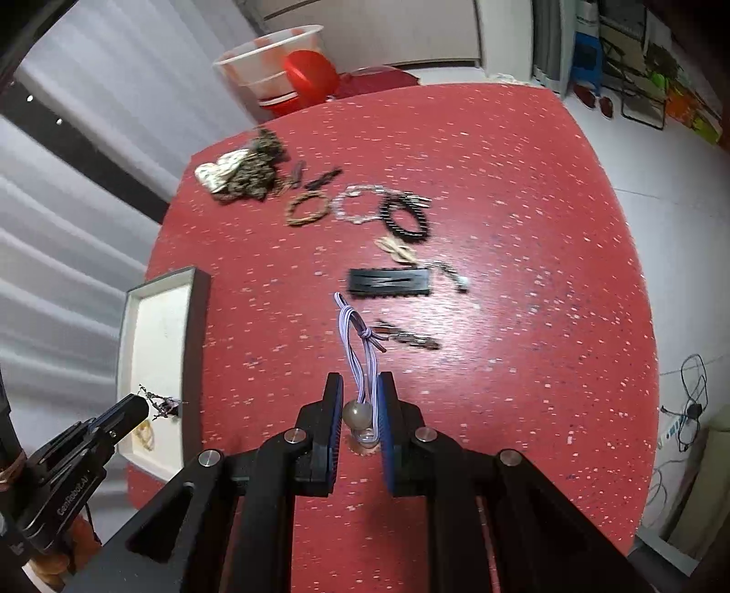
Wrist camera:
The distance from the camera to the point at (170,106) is 20.6 in.
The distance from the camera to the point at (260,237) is 13.3 in.
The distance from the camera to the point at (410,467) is 2.6 in.
